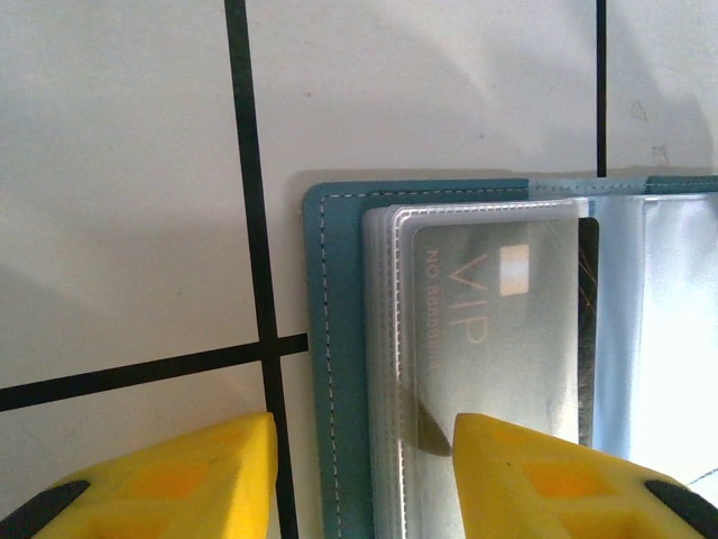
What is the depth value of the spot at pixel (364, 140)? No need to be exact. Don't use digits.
Ninety-seven millimetres.

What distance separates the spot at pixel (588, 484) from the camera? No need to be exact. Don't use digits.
Sixty-eight millimetres.

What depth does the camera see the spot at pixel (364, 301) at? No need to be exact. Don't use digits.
Ninety-four millimetres.

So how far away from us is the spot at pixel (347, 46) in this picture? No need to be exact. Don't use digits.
Ninety-three millimetres.

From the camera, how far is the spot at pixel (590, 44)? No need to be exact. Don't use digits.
One hundred twenty millimetres.

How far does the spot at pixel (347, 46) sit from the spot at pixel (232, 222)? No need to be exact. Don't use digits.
Forty-four millimetres.

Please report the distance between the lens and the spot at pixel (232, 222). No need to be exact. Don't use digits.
Eighty-seven millimetres.

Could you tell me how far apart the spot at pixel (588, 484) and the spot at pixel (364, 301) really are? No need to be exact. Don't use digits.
Fifty-one millimetres.

